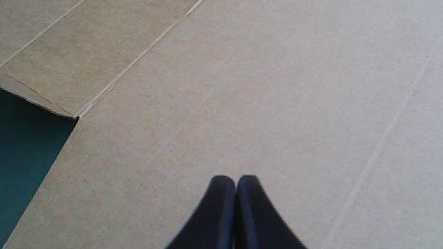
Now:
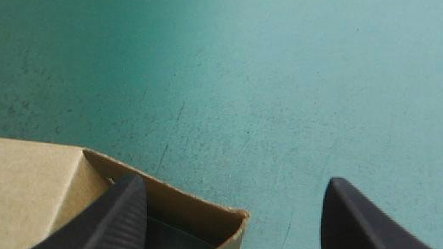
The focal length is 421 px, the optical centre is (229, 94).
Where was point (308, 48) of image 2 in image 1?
out of view
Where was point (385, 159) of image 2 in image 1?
out of view
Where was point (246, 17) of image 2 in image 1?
out of view
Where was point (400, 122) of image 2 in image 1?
out of view
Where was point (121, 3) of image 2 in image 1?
out of view
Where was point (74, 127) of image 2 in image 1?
out of view
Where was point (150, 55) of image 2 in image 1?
out of view
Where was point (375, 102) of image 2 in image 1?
out of view
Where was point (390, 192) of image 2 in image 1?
out of view
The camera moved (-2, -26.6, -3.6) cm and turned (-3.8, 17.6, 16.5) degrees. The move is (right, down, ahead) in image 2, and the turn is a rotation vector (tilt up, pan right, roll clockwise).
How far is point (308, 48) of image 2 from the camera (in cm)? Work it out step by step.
Match in image 1: out of view, so can't triangulate
Estimated depth ≈ 52.4 cm
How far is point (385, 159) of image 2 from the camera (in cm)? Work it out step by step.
Match in image 1: out of view, so can't triangulate
Estimated depth ≈ 45.1 cm
